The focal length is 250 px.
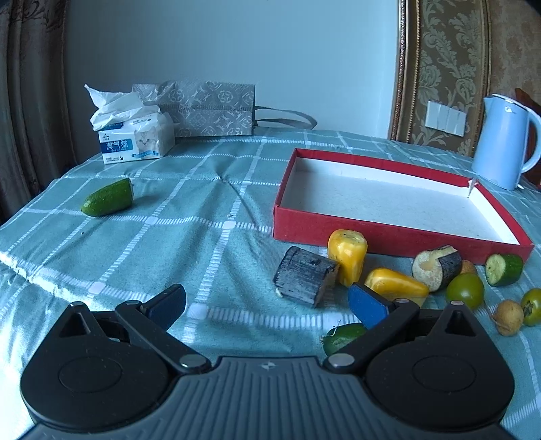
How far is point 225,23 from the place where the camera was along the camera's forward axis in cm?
59.6

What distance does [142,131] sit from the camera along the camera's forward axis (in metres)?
0.385

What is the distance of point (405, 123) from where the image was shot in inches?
26.23

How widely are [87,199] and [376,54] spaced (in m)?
0.827

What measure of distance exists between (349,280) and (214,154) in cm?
34.1

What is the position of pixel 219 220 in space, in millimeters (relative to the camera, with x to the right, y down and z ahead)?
(-49, -6, 256)

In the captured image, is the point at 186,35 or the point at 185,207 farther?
the point at 186,35

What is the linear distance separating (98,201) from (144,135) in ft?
0.652

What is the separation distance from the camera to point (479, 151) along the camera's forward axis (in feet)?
1.545

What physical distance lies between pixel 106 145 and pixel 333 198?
41.3cm

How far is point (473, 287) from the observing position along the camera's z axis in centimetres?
13.8

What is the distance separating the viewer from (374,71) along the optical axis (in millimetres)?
632

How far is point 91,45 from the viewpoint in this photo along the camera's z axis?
0.608 meters

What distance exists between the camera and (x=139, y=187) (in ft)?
1.049

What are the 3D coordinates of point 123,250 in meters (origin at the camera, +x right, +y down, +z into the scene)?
(-0.135, 0.023, 0.209)

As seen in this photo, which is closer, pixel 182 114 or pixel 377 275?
pixel 377 275

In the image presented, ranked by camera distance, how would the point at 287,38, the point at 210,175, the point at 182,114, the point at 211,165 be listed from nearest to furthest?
the point at 210,175, the point at 211,165, the point at 182,114, the point at 287,38

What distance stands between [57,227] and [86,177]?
0.535 ft

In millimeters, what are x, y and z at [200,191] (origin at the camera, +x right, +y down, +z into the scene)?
(-84, -43, 307)

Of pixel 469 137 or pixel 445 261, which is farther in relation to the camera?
pixel 469 137

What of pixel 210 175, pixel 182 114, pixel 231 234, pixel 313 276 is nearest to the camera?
pixel 313 276

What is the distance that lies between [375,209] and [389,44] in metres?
0.658

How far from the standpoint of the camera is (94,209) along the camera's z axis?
0.242 metres
